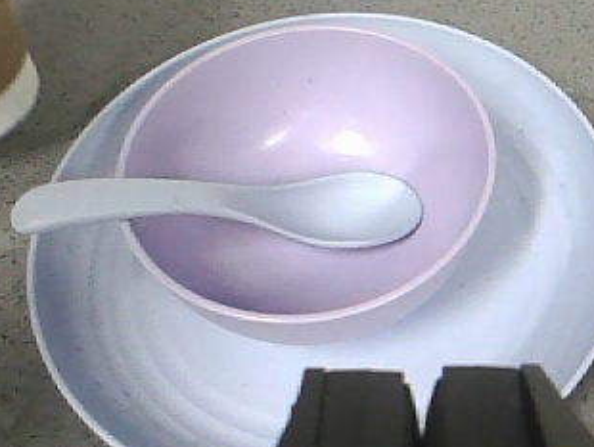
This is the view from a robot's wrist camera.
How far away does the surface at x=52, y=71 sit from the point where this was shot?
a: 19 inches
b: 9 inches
a
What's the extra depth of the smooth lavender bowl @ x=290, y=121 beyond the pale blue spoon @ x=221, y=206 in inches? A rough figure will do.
2 inches
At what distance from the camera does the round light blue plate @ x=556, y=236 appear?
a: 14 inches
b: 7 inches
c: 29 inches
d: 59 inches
a
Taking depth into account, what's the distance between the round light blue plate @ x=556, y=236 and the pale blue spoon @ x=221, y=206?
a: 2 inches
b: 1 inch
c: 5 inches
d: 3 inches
c
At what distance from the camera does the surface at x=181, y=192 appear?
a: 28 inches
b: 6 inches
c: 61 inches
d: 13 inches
d
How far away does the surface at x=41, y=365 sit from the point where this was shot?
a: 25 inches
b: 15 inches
b
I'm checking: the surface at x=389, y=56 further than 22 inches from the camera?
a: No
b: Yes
a
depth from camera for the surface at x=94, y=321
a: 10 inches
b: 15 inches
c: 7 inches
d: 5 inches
b
